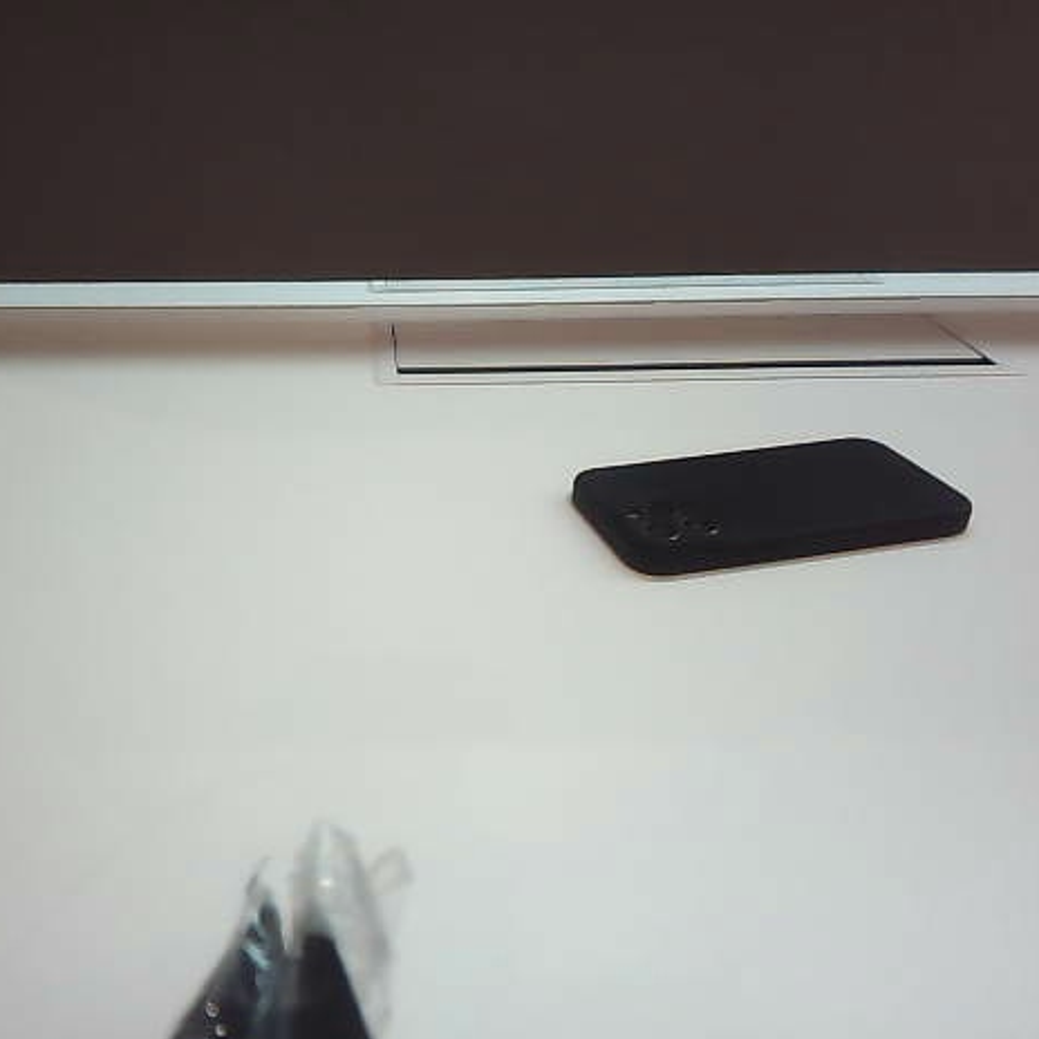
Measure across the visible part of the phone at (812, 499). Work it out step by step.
Real span ≈ 17.0 cm
Edge pixels: (595, 526), (946, 483)
Span in the image = √((946 − 595)² + (526 − 483)²) = 354 px
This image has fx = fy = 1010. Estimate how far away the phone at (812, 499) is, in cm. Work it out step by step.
Distance = focal length × real span / span in the image = 1010 × 17.0 / 354 = 48.5 cm
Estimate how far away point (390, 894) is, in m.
0.284
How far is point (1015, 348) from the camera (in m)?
0.661
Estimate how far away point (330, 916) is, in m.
0.278
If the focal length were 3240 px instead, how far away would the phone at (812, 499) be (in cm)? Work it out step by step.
Distance = focal length × real span / span in the image = 3240 × 17.0 / 354 = 155.6 cm
